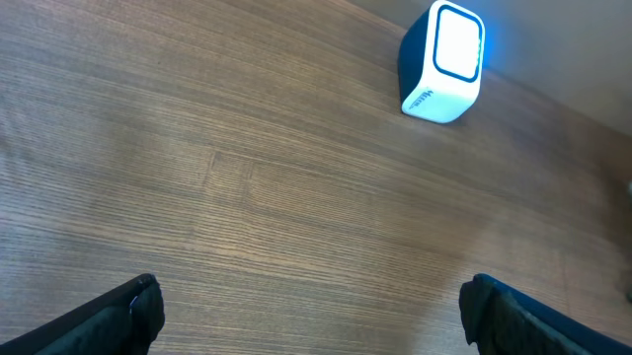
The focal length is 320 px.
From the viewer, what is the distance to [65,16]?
0.292 m

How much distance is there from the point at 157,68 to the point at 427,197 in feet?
1.065

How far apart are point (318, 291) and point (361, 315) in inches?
1.95

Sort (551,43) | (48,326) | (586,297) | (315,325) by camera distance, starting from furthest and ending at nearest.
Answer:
(551,43) > (586,297) > (315,325) > (48,326)

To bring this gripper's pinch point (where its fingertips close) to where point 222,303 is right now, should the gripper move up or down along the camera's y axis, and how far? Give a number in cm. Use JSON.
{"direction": "down", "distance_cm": 6.9}

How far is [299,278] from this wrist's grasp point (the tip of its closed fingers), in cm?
20.6

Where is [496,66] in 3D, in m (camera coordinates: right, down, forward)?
(0.302, -0.189, 0.537)

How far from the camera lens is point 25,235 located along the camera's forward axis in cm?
22.6

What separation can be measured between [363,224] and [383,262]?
4.4 cm

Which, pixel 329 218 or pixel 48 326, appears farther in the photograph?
pixel 329 218

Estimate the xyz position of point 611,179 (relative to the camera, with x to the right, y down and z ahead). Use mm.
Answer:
(533, 3, 573)

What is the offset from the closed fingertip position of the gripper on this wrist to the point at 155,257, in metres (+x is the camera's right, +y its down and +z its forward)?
(-0.128, 0.030, 0.158)

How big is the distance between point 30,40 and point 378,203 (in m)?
0.357

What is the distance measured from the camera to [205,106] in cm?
31.5

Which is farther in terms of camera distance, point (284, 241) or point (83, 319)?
point (284, 241)

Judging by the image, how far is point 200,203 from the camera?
28.2cm

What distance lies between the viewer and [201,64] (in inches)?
12.99

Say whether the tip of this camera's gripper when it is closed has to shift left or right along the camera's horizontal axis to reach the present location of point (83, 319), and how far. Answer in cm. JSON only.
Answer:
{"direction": "left", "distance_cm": 4.8}

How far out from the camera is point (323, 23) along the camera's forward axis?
421 mm

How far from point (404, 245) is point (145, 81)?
30.9 cm

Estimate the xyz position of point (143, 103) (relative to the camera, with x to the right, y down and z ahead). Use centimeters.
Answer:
(-16.0, -6.9, 29.3)

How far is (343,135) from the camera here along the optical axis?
1.211 feet

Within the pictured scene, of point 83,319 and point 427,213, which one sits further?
point 427,213

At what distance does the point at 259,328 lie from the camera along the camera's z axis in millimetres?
265

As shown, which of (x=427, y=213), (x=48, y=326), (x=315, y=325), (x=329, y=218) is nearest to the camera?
(x=48, y=326)

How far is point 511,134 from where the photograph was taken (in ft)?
1.636

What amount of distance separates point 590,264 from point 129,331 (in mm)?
597
